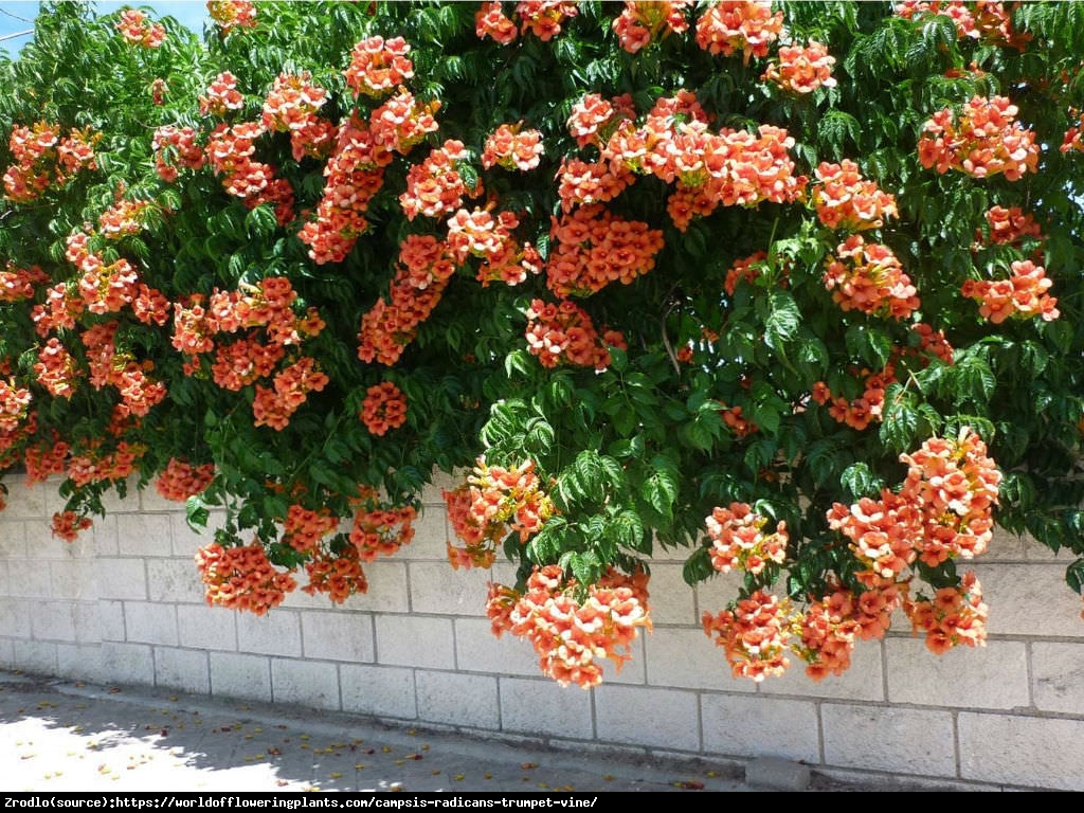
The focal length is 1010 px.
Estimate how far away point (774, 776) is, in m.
3.219
